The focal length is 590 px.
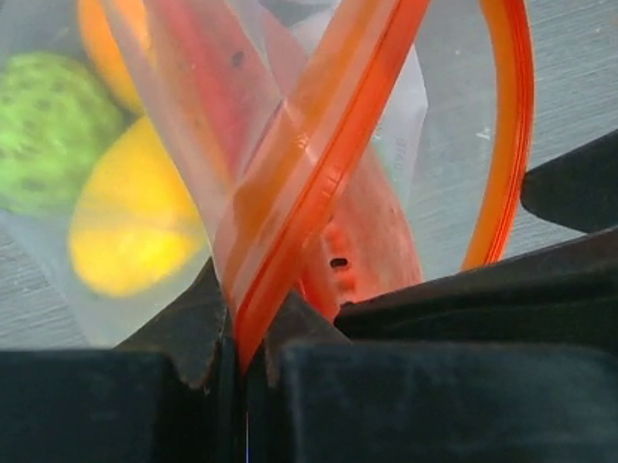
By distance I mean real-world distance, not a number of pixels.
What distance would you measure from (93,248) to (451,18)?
24.0 cm

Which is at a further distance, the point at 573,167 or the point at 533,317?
the point at 573,167

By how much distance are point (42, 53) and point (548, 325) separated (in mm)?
302

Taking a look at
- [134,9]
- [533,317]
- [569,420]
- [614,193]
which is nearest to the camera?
[569,420]

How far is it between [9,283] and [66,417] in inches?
13.64

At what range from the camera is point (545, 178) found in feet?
0.583

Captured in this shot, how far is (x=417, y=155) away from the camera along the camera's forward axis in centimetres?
34.2

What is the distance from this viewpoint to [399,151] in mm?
339

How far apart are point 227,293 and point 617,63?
31.7cm

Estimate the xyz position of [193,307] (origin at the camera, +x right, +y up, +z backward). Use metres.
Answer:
(-0.020, -0.013, -0.100)

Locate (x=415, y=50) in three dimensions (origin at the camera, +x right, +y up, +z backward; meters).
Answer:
(0.059, 0.100, -0.326)

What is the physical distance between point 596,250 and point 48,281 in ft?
1.061

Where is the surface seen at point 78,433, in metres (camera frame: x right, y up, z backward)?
(-0.012, -0.011, -0.032)

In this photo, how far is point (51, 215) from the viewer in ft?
1.072

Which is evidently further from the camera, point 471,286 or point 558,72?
point 558,72

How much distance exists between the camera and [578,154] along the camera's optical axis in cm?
16.9

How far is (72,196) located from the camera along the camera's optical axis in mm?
325

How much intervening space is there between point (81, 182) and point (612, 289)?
30.2cm

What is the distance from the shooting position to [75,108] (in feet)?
1.011

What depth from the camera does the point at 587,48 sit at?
0.336m

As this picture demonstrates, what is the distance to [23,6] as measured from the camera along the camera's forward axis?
292 millimetres

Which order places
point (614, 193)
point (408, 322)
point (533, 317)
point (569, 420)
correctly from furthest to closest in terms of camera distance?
point (614, 193)
point (408, 322)
point (533, 317)
point (569, 420)

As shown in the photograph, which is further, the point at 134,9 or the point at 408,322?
the point at 134,9
